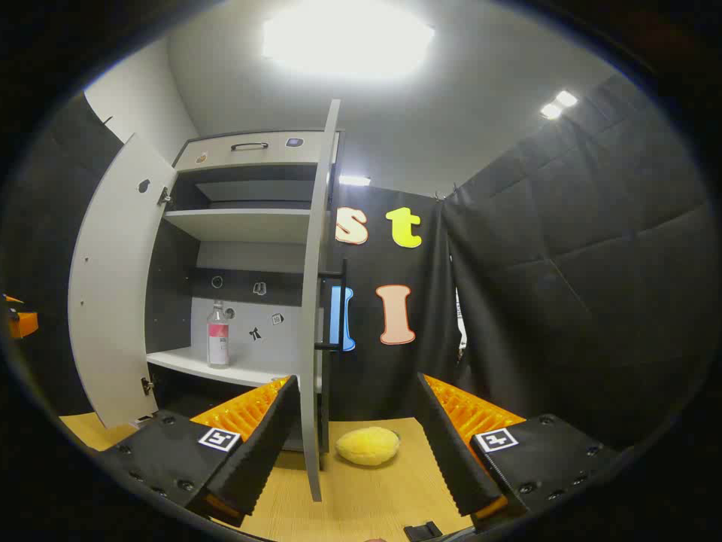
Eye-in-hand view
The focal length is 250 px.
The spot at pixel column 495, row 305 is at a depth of 83 centimeters.
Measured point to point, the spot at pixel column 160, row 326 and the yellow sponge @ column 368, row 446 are 72 centimeters apart.
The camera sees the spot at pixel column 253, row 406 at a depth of 10 centimeters.
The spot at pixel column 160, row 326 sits 51 centimeters from the camera.
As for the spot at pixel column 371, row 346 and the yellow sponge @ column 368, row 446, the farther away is the spot at pixel column 371, row 346.
